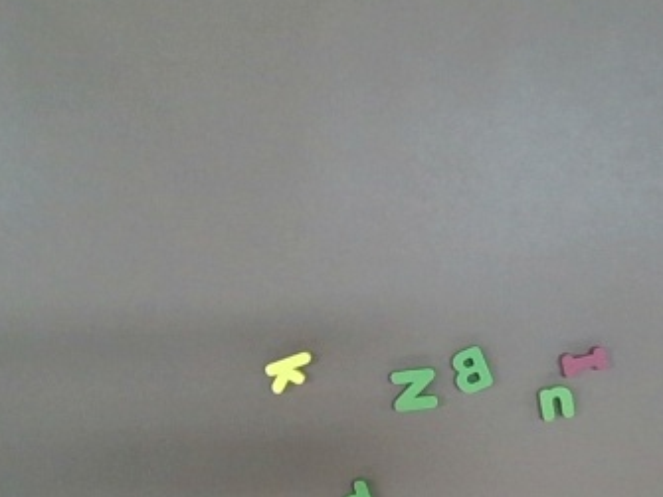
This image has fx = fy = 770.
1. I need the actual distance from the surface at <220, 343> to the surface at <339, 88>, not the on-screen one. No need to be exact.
8 inches.
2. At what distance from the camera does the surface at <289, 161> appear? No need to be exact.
22 inches.
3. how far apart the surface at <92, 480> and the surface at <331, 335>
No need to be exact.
8 inches.
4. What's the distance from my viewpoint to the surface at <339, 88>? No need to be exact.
22 inches.
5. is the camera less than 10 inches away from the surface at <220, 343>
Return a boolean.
False
